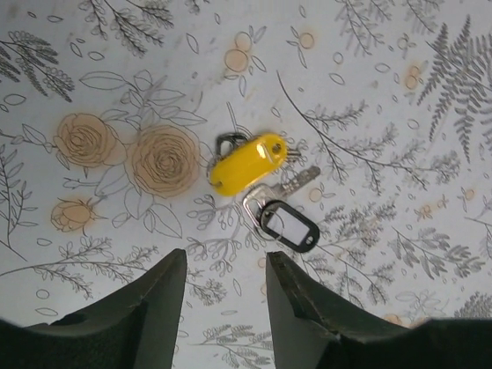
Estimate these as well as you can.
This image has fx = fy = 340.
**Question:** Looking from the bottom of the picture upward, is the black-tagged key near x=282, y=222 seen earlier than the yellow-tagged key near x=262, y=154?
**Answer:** Yes.

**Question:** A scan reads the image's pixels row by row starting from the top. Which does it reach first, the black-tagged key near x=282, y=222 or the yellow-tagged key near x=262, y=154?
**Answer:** The yellow-tagged key.

